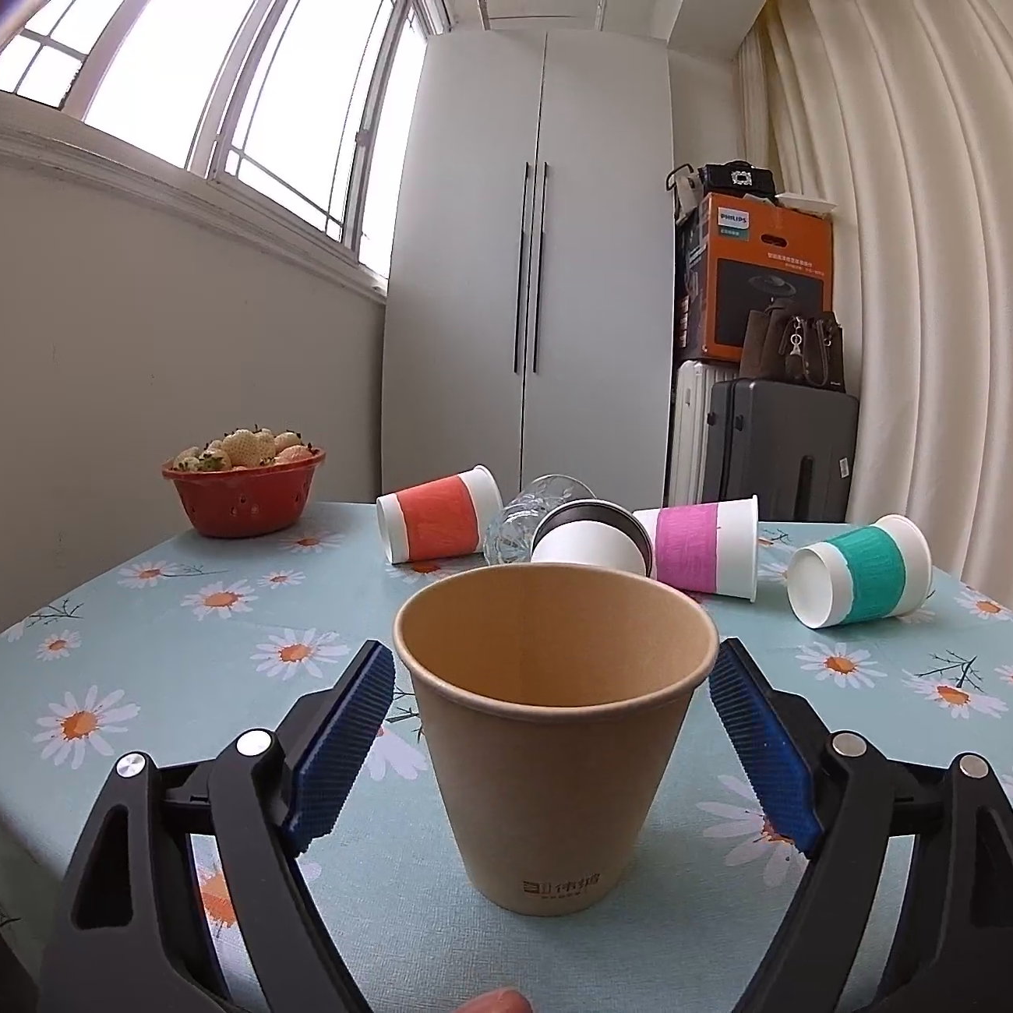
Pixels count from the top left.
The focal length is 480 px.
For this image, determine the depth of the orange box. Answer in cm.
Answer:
It's about 118.1 centimeters away.
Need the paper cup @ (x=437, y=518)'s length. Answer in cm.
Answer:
I'd put the paper cup @ (x=437, y=518) at 9.7 centimeters.
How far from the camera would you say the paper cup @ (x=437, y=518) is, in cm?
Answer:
35.6 centimeters, roughly.
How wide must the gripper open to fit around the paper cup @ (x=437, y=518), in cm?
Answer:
Around 6.0 centimeters across.
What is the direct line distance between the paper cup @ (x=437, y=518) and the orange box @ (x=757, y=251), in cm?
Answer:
The distance is about 134.4 centimeters.
